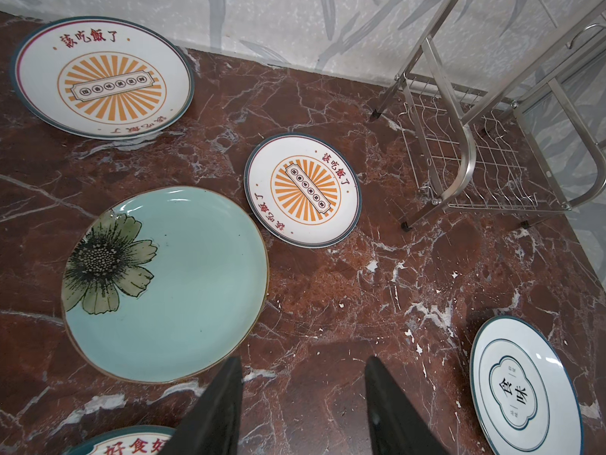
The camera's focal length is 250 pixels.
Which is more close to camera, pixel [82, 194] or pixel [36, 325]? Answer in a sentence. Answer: Pixel [36, 325] is nearer the lens.
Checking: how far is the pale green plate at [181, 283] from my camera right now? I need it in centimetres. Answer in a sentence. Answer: Its depth is about 29 centimeters.
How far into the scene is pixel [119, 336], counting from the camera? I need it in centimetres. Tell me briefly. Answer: 25 centimeters, roughly.
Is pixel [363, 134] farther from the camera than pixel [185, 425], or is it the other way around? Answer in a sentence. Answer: It would be pixel [363, 134].
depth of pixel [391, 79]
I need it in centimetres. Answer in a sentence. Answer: It's roughly 58 centimeters from the lens.
